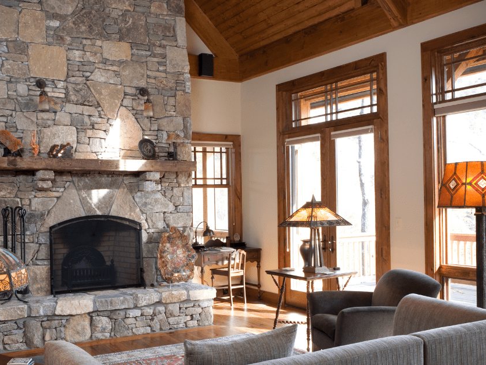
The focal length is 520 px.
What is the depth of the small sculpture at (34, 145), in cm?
525.0
